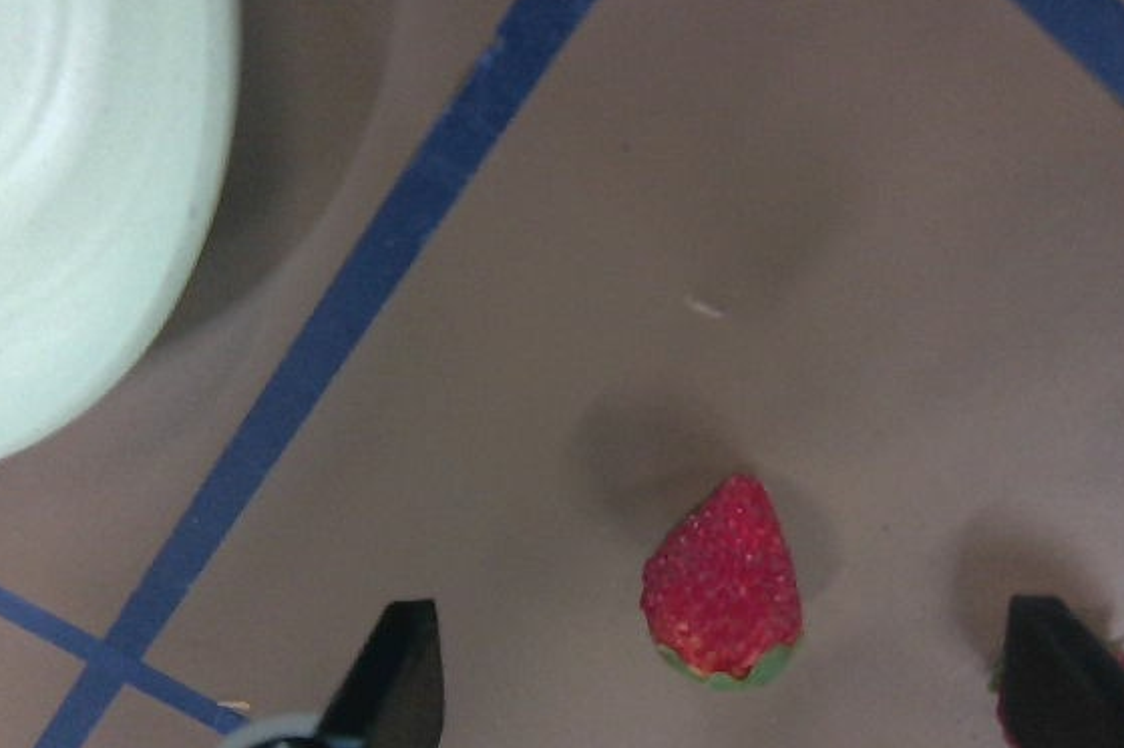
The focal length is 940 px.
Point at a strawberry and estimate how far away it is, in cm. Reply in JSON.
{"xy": [722, 600], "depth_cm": 16.8}
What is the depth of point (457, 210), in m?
0.161
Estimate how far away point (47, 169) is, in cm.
15.2
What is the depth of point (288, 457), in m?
0.191
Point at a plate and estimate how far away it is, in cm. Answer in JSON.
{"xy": [115, 3], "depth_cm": 13.6}
